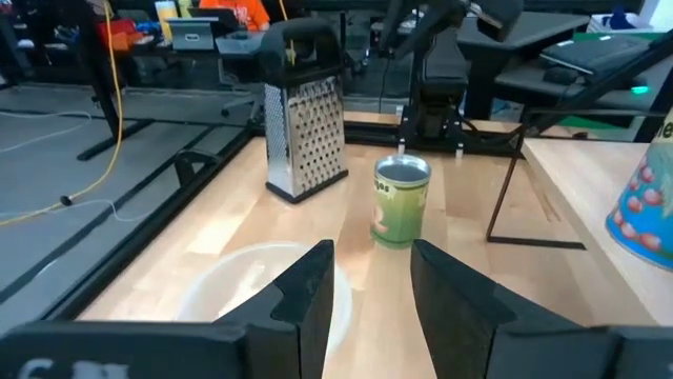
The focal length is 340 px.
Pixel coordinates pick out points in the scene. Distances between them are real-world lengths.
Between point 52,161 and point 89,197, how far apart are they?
0.739 meters

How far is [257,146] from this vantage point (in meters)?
0.680

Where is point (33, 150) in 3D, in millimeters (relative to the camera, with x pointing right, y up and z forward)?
(-2386, 335, 2619)

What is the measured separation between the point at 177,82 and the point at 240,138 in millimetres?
3387

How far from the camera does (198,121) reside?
3.014 m

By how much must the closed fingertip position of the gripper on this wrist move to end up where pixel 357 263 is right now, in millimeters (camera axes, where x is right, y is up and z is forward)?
(11, -66, 304)

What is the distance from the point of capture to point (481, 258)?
0.418 meters

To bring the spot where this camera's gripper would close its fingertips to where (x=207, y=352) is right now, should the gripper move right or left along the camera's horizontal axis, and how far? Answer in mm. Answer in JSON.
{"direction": "left", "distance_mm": 24}

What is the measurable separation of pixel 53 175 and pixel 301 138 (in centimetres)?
263.2

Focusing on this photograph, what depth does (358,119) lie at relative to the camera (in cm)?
77.0

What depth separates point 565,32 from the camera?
0.995 m

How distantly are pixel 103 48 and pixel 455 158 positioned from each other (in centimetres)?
222.9

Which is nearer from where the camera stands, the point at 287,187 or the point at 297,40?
the point at 297,40

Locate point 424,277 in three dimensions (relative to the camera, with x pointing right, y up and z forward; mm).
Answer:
(23, -22, 91)

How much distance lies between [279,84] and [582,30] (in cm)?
115.7

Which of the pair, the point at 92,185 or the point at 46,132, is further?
the point at 46,132

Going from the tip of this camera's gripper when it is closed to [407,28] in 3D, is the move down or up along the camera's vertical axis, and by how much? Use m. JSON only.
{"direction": "up", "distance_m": 0.212}

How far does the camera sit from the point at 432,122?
633 mm

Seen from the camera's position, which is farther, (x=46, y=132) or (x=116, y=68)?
(x=46, y=132)

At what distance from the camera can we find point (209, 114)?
3.155 meters

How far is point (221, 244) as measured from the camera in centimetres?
44.4

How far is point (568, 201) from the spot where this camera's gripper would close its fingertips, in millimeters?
236

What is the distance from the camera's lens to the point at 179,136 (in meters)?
2.806

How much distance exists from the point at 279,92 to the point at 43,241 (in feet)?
6.518

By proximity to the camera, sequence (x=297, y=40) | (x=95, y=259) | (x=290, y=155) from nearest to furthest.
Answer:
(x=297, y=40)
(x=290, y=155)
(x=95, y=259)

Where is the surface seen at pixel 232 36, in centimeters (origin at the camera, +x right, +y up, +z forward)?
(-58.2, 85.3, 184.3)

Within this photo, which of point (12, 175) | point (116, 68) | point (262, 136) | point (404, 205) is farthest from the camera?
point (12, 175)
